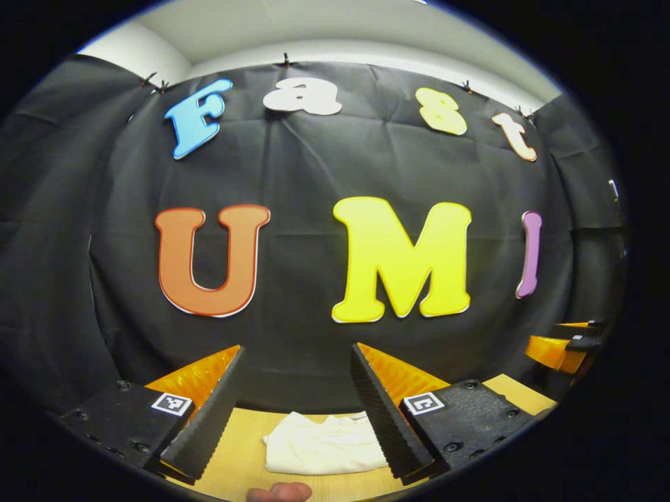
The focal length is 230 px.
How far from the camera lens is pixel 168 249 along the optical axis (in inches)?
16.20

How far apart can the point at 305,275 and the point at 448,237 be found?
34.1 cm

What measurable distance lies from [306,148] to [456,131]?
512 mm

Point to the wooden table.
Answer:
[236,453]

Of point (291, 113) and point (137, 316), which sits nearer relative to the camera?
point (137, 316)

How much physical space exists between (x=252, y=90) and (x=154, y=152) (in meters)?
0.356

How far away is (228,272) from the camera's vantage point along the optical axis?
43.1 centimetres

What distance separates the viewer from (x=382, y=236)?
0.461 m

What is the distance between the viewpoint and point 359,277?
45.0 centimetres

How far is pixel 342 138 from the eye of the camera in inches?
19.29

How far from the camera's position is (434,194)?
49.7 centimetres

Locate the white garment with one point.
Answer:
(322, 444)

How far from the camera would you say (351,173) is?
0.480 meters

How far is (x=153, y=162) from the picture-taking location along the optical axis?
0.416 meters

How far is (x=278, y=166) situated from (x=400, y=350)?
55.3 centimetres

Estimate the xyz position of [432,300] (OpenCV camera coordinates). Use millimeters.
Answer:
(223, 124, 461)

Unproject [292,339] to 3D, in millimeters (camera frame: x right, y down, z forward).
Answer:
(-87, 214, 435)
